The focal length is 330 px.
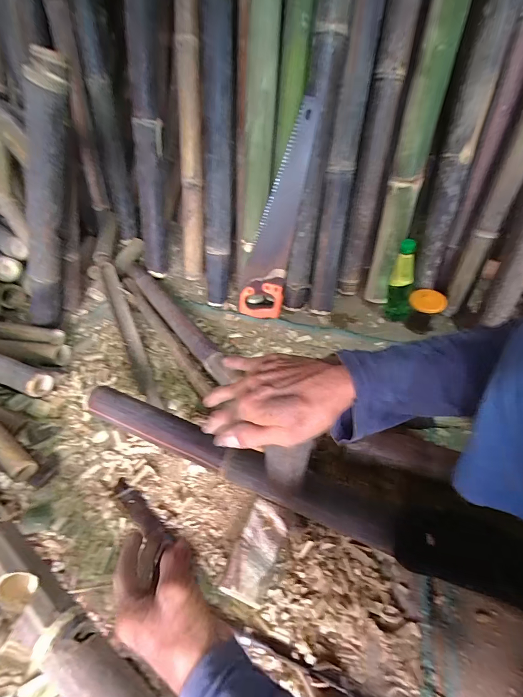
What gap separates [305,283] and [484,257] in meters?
0.407

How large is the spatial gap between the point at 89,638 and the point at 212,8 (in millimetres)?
1157

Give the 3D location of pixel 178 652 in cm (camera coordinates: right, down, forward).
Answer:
(-6.6, 24.3, 25.9)

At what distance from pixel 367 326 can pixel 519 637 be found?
24.25 inches

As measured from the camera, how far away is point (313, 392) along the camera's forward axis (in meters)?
0.302

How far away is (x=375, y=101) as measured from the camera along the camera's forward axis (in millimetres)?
690

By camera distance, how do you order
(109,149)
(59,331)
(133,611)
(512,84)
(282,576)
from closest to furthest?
(133,611)
(282,576)
(512,84)
(59,331)
(109,149)

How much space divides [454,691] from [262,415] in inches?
18.62

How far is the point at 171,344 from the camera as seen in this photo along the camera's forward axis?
2.766 feet

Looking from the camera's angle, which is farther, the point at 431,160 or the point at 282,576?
the point at 431,160

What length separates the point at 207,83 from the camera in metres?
0.750

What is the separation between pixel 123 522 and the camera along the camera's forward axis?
0.586 meters

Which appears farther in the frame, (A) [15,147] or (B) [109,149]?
(B) [109,149]

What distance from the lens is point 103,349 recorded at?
87.6cm

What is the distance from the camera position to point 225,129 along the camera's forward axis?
0.764 m

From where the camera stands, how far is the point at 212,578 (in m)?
0.524

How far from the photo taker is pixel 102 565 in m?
0.544

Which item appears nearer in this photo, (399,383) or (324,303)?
(399,383)

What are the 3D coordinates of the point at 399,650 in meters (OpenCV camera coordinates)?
(0.191, 0.416, 0.448)

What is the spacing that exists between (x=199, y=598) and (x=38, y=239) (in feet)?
2.725

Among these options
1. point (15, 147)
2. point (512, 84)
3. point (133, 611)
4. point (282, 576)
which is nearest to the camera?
point (133, 611)

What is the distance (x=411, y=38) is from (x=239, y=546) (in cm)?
96.9

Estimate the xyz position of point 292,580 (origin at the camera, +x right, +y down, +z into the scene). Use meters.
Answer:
(0.049, 0.363, 0.509)
